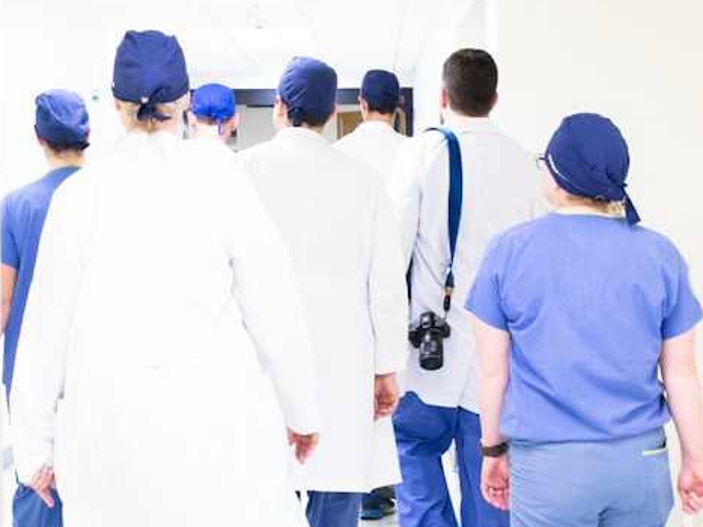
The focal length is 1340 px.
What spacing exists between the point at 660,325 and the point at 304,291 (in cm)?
108

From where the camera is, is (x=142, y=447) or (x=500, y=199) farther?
(x=500, y=199)

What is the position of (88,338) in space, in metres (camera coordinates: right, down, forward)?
(-0.46, 0.13, 2.32)

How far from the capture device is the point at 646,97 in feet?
12.7

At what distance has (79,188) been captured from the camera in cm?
239

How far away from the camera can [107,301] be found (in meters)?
2.32

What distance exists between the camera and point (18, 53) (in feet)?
22.5

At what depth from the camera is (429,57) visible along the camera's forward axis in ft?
33.2

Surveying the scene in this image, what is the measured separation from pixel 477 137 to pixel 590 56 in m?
0.57

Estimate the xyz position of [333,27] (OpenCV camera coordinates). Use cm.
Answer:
(-13, -172, 976)

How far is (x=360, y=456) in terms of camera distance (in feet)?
11.0

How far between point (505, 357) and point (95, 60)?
7000 millimetres

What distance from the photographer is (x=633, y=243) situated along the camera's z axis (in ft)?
8.14

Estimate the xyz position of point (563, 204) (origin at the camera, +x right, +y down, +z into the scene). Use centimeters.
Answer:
(41, -11, 256)

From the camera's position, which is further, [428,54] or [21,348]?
[428,54]

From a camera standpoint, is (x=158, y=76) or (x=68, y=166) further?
(x=68, y=166)

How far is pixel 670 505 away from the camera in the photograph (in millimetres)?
2579

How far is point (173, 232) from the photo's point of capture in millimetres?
2351

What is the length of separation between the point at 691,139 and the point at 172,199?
6.51ft

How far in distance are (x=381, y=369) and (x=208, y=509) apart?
117 cm

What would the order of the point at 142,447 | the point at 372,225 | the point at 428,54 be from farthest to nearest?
the point at 428,54, the point at 372,225, the point at 142,447

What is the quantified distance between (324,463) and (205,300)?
3.57ft

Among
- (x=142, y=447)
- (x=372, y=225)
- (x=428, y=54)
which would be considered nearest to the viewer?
(x=142, y=447)
